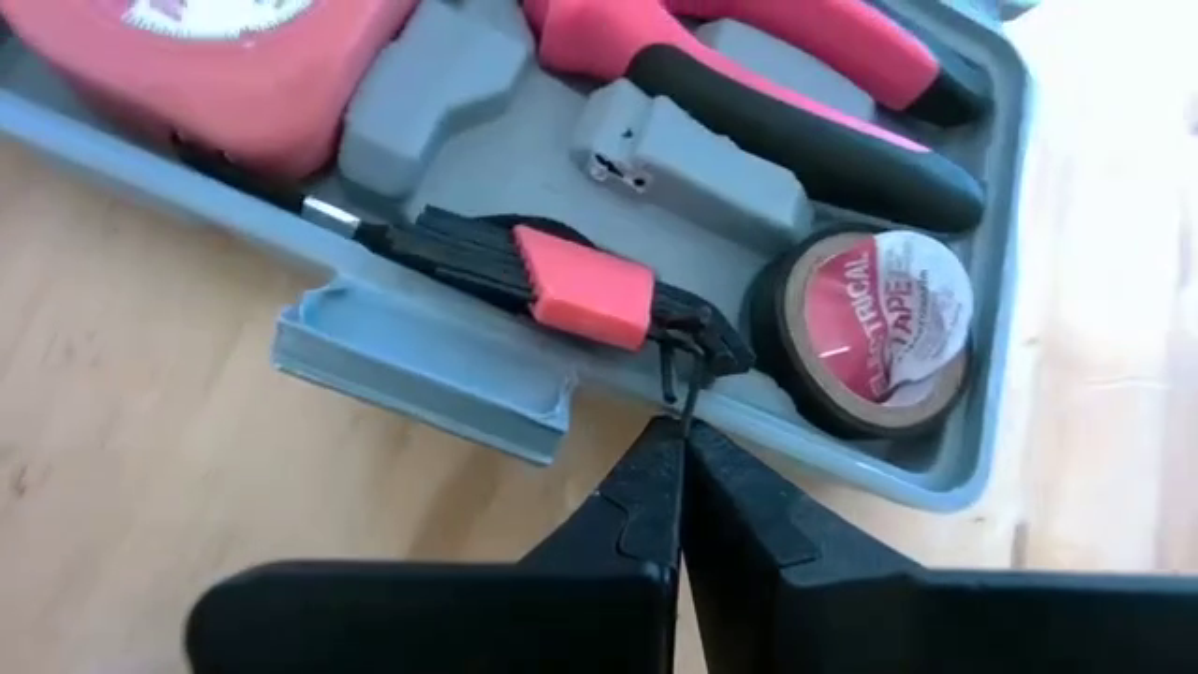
Turning the photo upside down by flipping it top to bottom, on which side would the tape roll appear, left or right?
Right.
Someone facing the camera is told to glance toward the tape roll. With 12 o'clock straight ahead, should they glance nearer 9 o'clock or 3 o'clock?
9 o'clock.
With a single light equally far from each, which of the red holder located at 560,281 or the tape roll would shade a tinier patch of the surface behind it?
The red holder.
Which should you avoid if you want the smaller object, the red holder located at 560,281 or the tape roll?
The tape roll.
